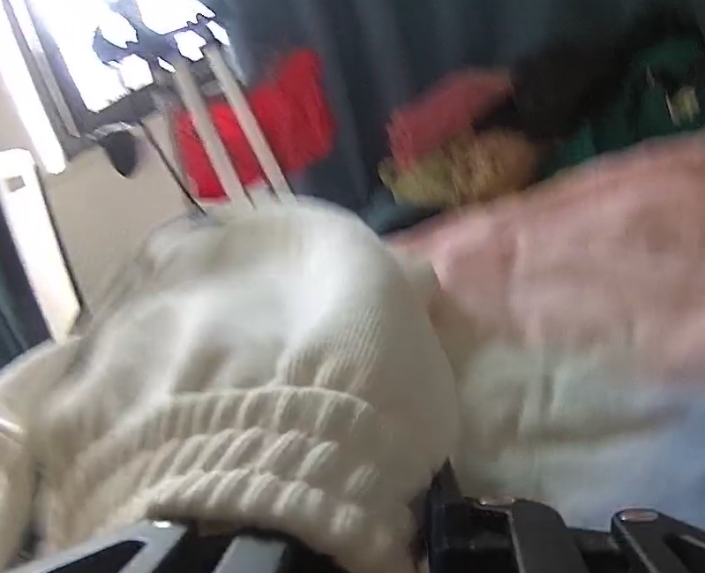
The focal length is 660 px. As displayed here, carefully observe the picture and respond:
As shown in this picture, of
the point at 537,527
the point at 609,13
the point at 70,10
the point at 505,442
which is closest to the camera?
the point at 537,527

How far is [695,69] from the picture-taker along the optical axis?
1.031 metres

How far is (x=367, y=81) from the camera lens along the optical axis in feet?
4.869

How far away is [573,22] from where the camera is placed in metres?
1.402

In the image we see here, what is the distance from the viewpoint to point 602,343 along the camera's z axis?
35.3 cm

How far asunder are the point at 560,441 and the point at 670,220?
204mm

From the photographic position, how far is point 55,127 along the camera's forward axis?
5.824 ft

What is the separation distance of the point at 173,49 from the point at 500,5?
0.803 metres

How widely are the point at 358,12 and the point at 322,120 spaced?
404 mm

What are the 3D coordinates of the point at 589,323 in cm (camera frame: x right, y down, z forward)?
(14.1, 2.1, 37.3)

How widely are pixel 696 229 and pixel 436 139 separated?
0.944m

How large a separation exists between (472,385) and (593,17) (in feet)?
4.344

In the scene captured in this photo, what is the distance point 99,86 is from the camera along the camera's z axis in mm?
1747

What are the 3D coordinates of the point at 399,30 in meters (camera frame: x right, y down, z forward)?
(0.102, -0.596, 1.451)

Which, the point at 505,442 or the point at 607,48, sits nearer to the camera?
the point at 505,442

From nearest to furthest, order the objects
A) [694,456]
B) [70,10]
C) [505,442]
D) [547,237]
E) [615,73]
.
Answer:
[694,456] → [505,442] → [547,237] → [615,73] → [70,10]

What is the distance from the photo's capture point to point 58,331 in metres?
1.063

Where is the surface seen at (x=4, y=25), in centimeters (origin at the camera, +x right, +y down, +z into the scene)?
(-101.9, -76.7, 162.0)

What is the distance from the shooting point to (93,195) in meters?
1.727

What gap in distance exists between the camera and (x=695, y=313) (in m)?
0.338

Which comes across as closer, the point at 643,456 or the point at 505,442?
the point at 643,456

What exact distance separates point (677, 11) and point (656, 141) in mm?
595

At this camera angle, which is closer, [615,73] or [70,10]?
[615,73]
